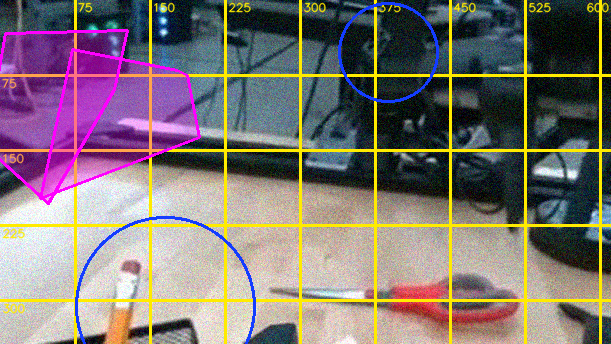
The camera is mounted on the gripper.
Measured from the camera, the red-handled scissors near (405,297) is 19 in away.
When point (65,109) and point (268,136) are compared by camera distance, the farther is point (65,109).
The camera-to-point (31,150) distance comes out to 28 in.
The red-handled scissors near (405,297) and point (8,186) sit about 17 in from each other.
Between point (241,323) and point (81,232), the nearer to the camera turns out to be point (241,323).
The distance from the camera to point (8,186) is 26 in.
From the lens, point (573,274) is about 22 in away.
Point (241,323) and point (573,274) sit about 12 in from each other.
